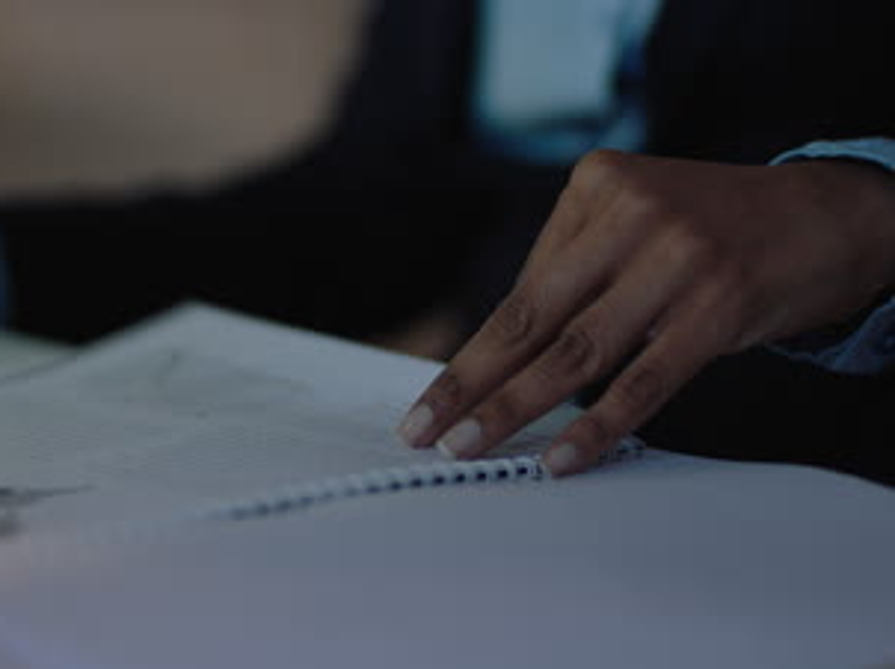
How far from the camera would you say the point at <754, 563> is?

81.1 cm

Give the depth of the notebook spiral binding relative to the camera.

87.1 cm

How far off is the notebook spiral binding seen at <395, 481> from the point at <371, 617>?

11.3 cm

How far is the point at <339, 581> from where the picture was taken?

78.8 cm

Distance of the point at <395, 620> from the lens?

76.6 cm

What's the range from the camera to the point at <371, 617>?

76.8 cm

